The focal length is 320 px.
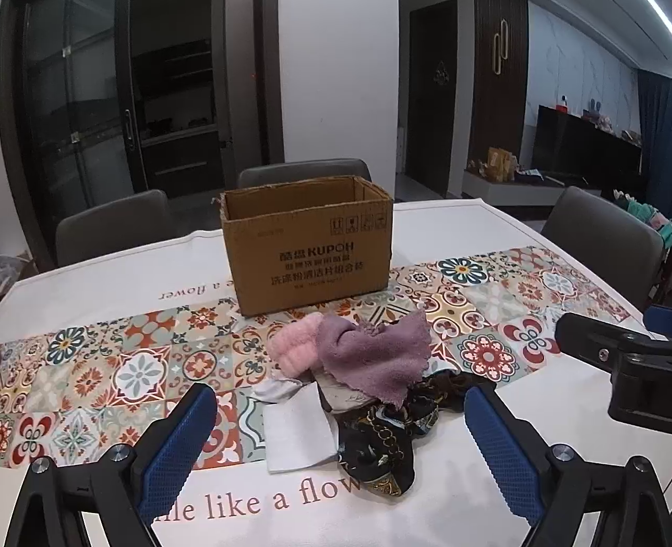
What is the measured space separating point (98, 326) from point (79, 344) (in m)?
0.05

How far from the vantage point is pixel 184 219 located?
271.4 cm

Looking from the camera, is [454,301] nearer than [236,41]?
Yes

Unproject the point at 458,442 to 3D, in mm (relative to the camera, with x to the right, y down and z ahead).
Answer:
(127, 172, 280)

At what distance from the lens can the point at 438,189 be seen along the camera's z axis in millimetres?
3205

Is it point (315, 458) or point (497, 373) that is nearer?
point (315, 458)

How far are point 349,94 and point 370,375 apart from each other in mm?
1461

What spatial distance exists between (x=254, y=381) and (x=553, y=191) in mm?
3201

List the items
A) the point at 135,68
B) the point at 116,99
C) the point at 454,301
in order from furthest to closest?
the point at 135,68, the point at 116,99, the point at 454,301

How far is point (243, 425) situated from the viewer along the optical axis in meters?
0.30

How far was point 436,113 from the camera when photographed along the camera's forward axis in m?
2.90

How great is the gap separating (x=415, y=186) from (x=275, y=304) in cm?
326.6

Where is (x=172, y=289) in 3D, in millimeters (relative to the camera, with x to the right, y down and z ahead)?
(-297, 24, 529)

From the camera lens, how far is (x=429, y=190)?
329.2 centimetres

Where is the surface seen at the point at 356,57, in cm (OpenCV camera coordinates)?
(9.4, -104.7, 129.4)

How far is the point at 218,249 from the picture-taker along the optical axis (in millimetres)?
648

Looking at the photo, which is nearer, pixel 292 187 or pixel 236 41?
pixel 292 187

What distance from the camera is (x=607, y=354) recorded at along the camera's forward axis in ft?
0.29

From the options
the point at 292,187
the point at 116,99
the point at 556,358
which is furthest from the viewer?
the point at 116,99

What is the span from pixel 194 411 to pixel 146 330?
1.387ft

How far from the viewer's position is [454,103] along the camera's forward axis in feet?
8.49

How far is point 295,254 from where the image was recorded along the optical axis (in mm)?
421

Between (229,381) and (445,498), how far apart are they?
27.3 cm
